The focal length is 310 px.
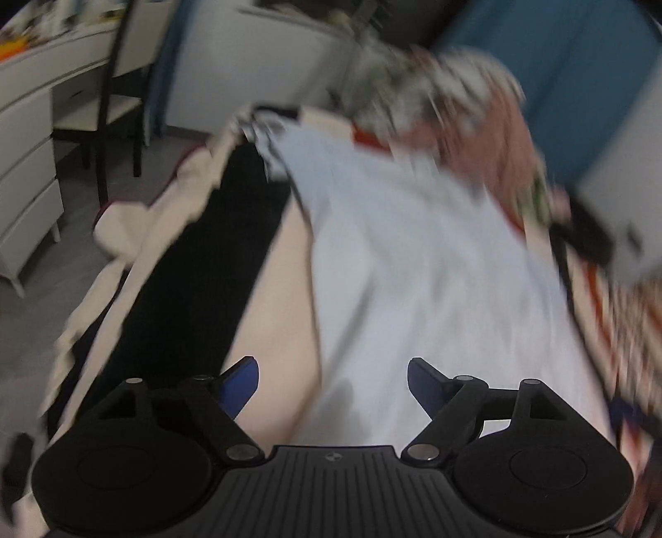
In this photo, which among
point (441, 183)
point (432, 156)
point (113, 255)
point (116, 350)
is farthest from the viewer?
point (432, 156)

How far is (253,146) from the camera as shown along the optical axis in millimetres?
392

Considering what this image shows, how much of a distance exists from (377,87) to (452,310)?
126.7cm

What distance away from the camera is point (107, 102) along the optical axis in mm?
691

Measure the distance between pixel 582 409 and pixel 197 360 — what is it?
0.61 meters

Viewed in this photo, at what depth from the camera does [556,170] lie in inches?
62.30

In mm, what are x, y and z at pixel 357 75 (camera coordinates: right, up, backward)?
(115, 1057, -1263)

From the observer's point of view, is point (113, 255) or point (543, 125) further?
point (543, 125)

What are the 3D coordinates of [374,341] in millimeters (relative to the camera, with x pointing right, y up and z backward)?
(39, -51, -299)

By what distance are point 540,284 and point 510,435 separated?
648 mm

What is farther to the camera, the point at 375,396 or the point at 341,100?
the point at 341,100

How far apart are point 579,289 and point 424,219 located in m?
0.61

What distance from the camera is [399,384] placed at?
0.922ft

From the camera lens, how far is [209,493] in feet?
0.15

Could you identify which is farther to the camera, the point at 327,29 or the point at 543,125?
the point at 543,125

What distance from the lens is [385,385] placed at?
27.4 centimetres

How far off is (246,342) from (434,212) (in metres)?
0.40

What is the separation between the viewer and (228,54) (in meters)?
1.22

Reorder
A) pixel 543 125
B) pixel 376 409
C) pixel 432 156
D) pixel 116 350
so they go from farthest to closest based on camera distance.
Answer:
pixel 543 125 → pixel 432 156 → pixel 376 409 → pixel 116 350

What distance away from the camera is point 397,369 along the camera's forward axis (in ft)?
0.95

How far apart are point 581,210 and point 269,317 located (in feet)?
7.20

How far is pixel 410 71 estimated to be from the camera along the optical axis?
3.542 ft

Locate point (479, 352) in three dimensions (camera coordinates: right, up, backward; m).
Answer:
(0.180, -0.078, -0.348)
